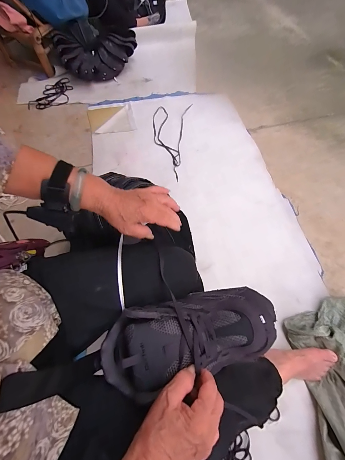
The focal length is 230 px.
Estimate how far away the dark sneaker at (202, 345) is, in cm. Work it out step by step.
Edges: (102, 373), (272, 304)
True size parallel to the image plane ≈ 29.2 cm
Size in pixels = √((272 − 102)² + (373 − 304)²) = 183 px
Distance = focal length × true size ÷ size in pixels = 230 × 29.2 ÷ 183 = 36.7 cm
